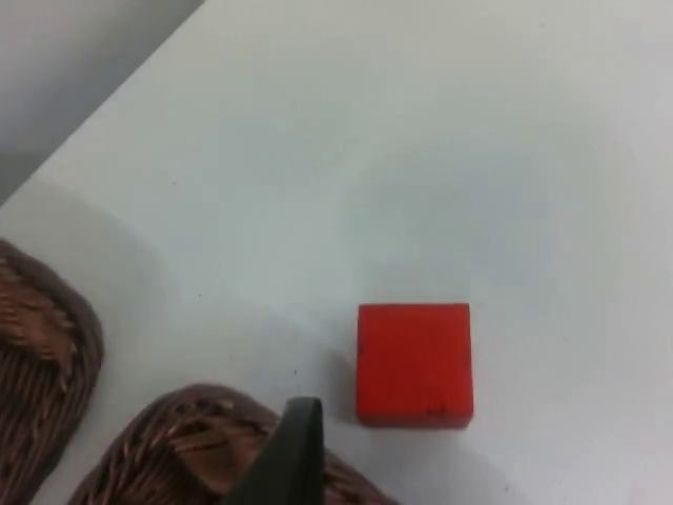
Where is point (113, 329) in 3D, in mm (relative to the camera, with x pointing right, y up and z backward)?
(-121, -35, -346)

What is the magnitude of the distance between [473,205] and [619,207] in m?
0.074

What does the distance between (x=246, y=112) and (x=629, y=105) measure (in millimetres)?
219

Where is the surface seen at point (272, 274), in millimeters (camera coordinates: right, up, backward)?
(-37, -5, -348)

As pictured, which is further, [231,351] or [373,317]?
[231,351]

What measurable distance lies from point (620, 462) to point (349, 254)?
0.536 ft

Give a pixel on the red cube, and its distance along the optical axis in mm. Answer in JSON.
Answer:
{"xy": [413, 364], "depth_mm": 269}

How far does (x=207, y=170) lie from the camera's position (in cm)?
37.7

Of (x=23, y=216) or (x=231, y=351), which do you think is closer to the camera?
(x=231, y=351)

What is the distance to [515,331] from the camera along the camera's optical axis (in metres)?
0.322

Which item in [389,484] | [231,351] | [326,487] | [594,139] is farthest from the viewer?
[594,139]

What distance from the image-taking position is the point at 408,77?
15.17 inches

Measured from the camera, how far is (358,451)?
12.16 inches

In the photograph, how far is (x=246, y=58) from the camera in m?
0.404

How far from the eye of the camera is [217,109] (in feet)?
1.286

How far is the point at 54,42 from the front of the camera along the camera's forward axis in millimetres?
395

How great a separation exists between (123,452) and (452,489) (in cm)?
14.6

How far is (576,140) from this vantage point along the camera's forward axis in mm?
357
